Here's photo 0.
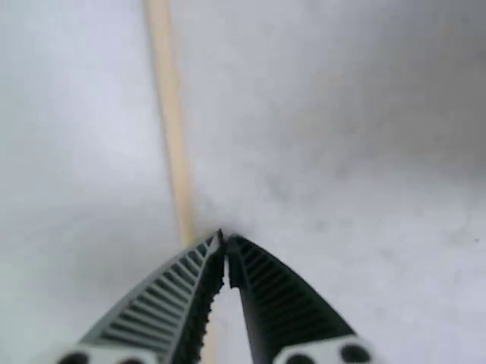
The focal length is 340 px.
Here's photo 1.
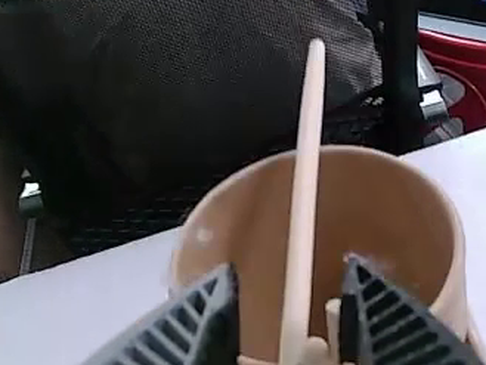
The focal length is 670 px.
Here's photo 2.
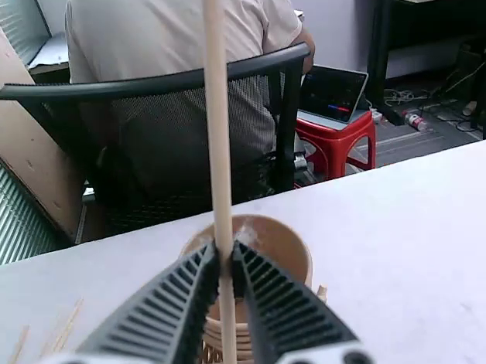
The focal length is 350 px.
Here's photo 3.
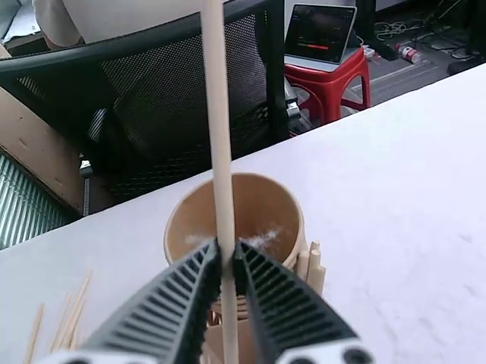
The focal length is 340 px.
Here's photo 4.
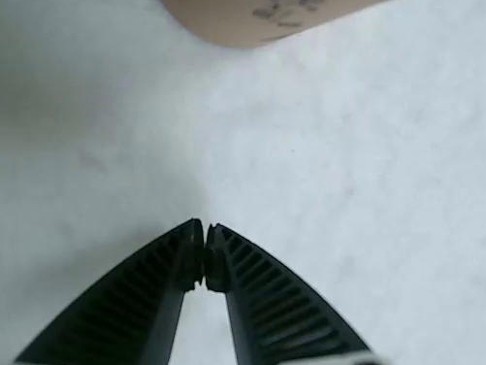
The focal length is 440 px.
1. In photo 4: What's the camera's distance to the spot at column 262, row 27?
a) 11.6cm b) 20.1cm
a) 11.6cm
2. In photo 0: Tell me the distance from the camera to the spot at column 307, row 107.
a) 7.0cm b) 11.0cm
b) 11.0cm
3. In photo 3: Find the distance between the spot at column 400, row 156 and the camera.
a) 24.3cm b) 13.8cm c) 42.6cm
c) 42.6cm
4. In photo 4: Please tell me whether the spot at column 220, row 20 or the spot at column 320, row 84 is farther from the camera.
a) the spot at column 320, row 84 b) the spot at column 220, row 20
a) the spot at column 320, row 84
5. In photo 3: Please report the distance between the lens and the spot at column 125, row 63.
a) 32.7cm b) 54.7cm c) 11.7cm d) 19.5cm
b) 54.7cm
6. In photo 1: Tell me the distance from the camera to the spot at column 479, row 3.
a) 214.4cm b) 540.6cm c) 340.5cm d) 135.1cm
d) 135.1cm
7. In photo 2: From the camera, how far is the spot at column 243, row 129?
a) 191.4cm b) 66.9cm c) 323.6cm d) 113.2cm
b) 66.9cm
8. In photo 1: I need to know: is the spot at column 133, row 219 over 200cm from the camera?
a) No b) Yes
a) No
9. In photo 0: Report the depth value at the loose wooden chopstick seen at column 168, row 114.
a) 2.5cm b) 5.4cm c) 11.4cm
c) 11.4cm
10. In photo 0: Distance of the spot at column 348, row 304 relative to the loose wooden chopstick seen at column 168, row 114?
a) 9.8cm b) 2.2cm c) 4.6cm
a) 9.8cm
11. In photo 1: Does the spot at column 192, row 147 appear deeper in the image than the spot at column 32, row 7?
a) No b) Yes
b) Yes
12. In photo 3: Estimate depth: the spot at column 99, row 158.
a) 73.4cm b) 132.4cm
a) 73.4cm
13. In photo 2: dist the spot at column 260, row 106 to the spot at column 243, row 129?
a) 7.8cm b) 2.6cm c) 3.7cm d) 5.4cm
d) 5.4cm
